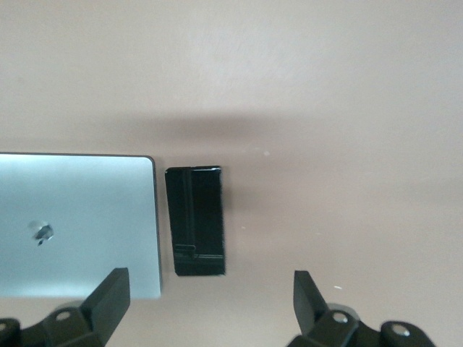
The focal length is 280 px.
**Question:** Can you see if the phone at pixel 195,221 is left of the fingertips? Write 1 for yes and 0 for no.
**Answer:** 1

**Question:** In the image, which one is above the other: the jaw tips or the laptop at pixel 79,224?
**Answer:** The laptop at pixel 79,224.

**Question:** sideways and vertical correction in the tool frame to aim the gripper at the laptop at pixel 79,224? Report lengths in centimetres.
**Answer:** 19.1 centimetres left / 3.0 centimetres down.

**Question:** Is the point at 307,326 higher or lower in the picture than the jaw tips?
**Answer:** Lower.

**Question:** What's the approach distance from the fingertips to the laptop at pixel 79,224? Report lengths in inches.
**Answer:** ~8.0 inches.

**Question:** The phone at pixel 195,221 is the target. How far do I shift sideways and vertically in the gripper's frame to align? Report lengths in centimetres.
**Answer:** 3.7 centimetres left / 2.7 centimetres down.

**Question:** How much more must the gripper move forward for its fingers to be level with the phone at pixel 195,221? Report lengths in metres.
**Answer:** ~0.207 metres.

